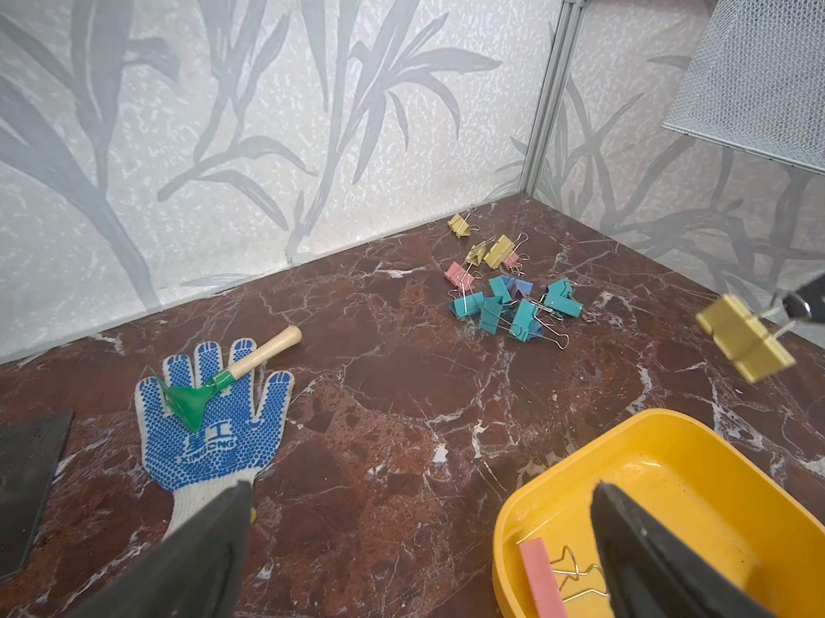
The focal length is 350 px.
Q: How far does the camera sit from the yellow clip located at (745,342)? Tell me briefly.
A: The camera is 22.1 cm from the yellow clip located at (745,342).
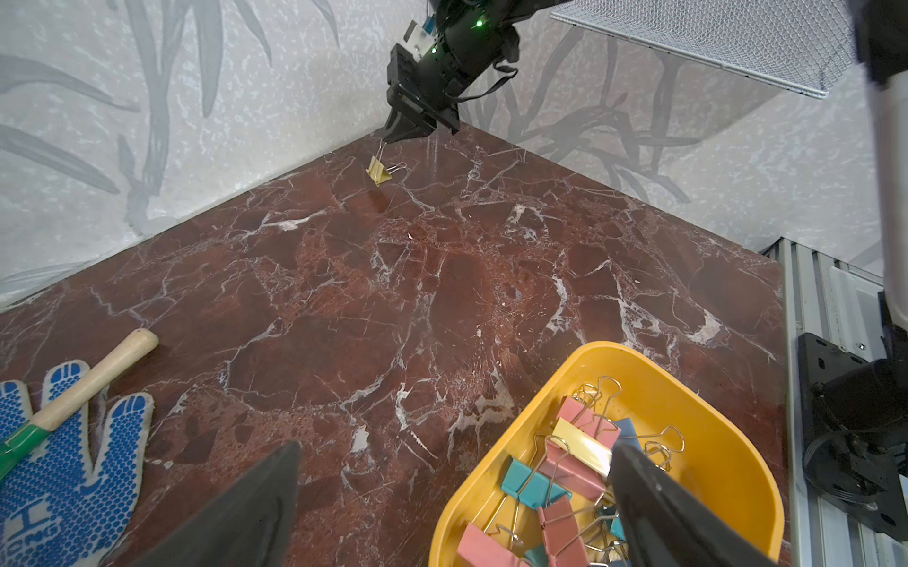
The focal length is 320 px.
Q: How far does the camera sit from the yellow clip located at (588,450)? Tell me briefly.
A: The camera is 26.7 cm from the yellow clip located at (588,450).
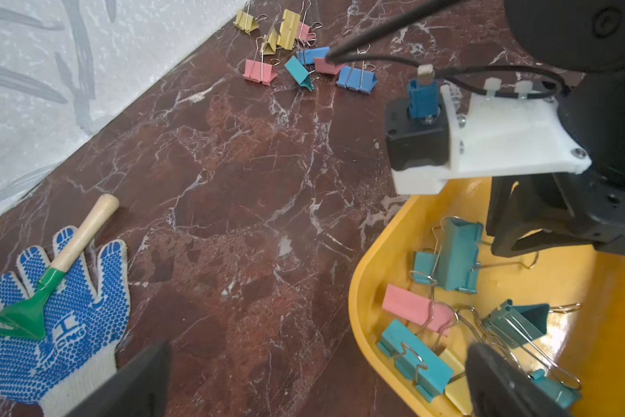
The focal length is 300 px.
Q: How far does the camera sit from the teal clip located at (420,365)? Tell me briefly.
A: The camera is 21.2 cm from the teal clip located at (420,365).
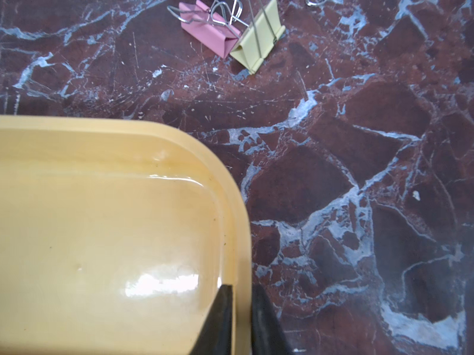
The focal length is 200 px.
Q: How far does the camera sit from the pink clip located at (218,38)? Tell me briefly.
A: The camera is 17.6 cm from the pink clip located at (218,38).
